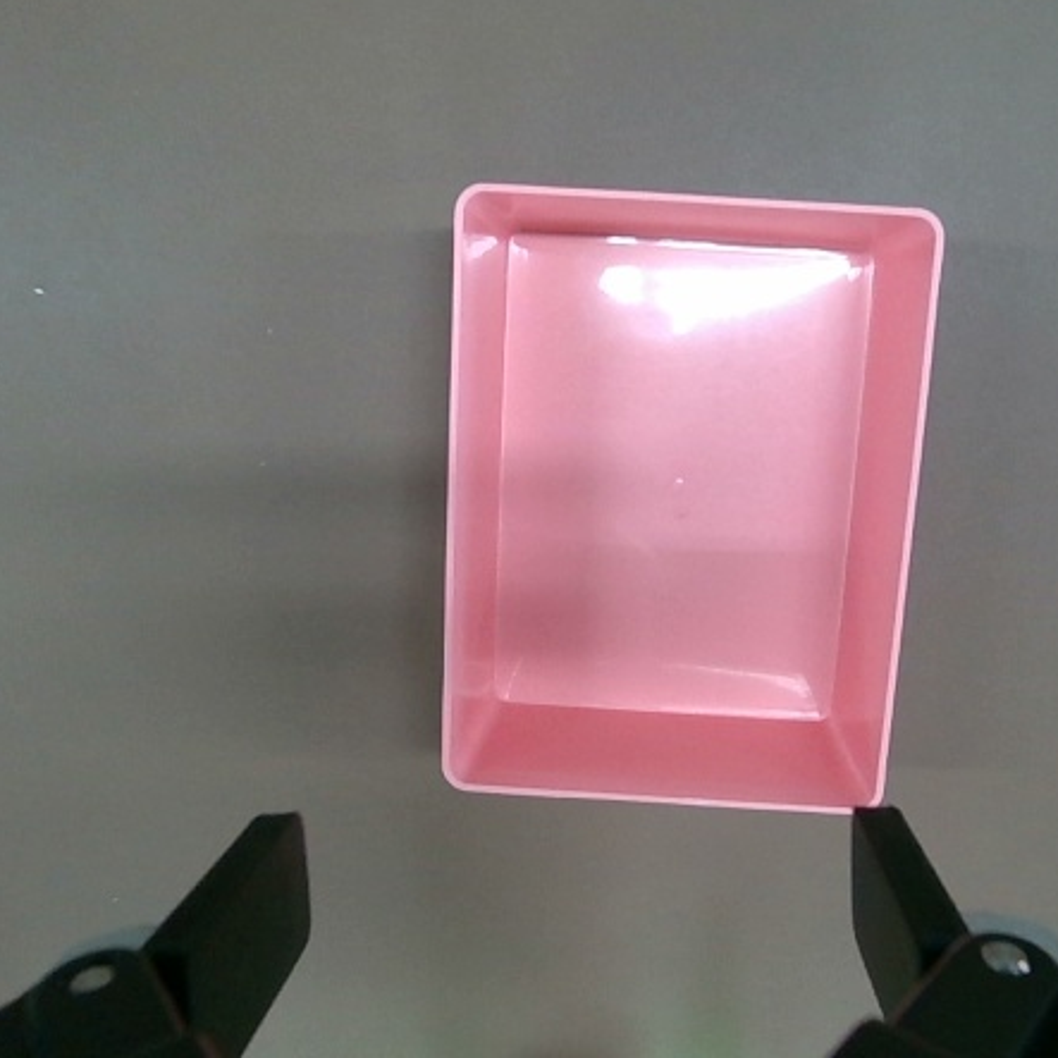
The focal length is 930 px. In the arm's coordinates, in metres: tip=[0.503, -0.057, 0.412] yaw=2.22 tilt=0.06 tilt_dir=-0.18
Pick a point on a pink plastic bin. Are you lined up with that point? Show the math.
Pink plastic bin: pixel (691, 376)
Spot straight below the gripper: (645, 481)
Offset right in the picture ~ 0.028 m
Offset up in the picture ~ 0.064 m
Picture right, in the arm's axes = (cos(yaw), sin(yaw)) = (cos(2.22), sin(2.22)) = (-0.605, 0.797)
Picture up, in the arm's axes = (-sin(yaw), cos(yaw)) = (-0.797, -0.605)
Move = offset right * picture right + offset up * picture up = 0.028 * (-0.605, 0.797) + 0.064 * (-0.797, -0.605) = (-0.068, -0.016) m
New position = tip + move = (0.503, -0.057) + (-0.068, -0.016) = (0.435, -0.073) m
Distance to move = sqrt((-0.068)**2 + (-0.016)**2) = 0.070 m
Lined up (within 0.02 m)? 0.070 >= 0.02, so no
